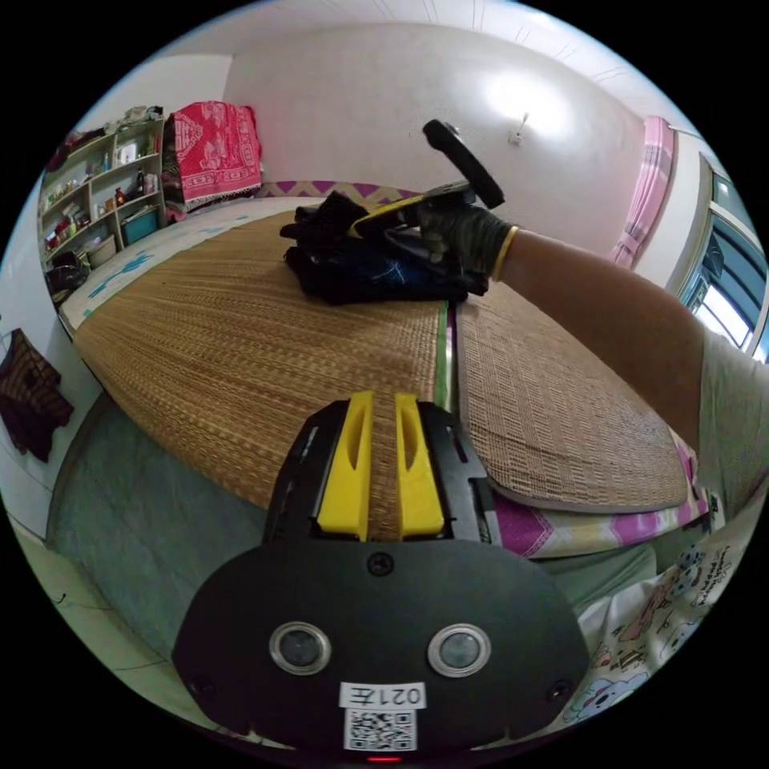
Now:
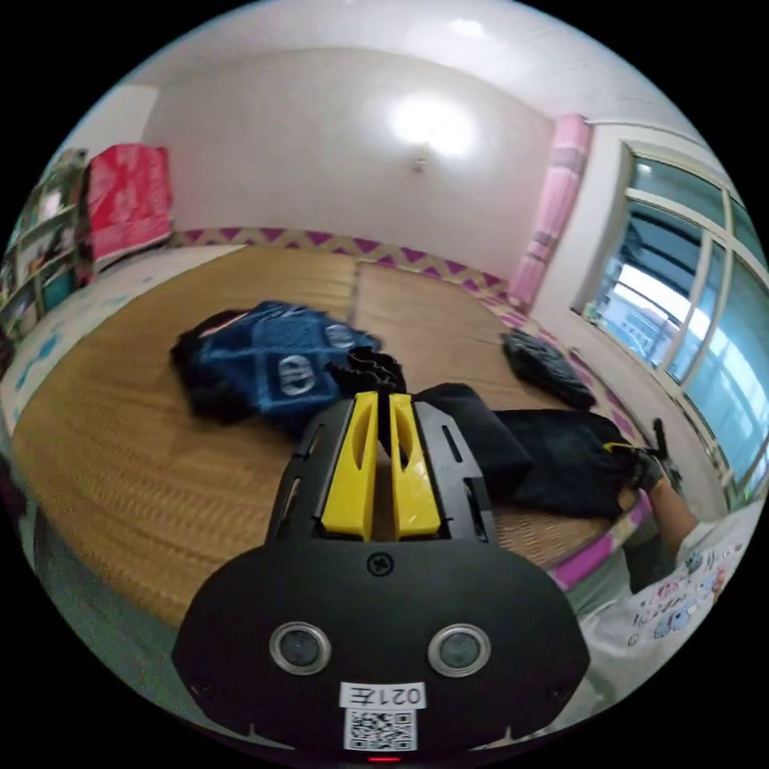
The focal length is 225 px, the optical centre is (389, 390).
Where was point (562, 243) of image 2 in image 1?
[650, 242]
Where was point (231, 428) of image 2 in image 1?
[348, 310]
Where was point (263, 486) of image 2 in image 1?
[377, 351]
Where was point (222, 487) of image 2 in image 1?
[337, 346]
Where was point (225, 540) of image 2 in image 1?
[333, 383]
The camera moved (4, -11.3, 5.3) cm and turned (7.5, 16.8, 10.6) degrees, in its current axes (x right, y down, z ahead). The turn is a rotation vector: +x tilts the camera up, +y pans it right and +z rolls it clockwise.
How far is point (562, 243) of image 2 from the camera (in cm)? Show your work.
Match in image 1: (650, 242)
Lens distortion: too large to triangulate
Estimated depth ~ 128.0 cm
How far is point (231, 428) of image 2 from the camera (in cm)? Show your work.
Match in image 1: (348, 310)
Lens distortion: too large to triangulate
Estimated depth ~ 26.7 cm
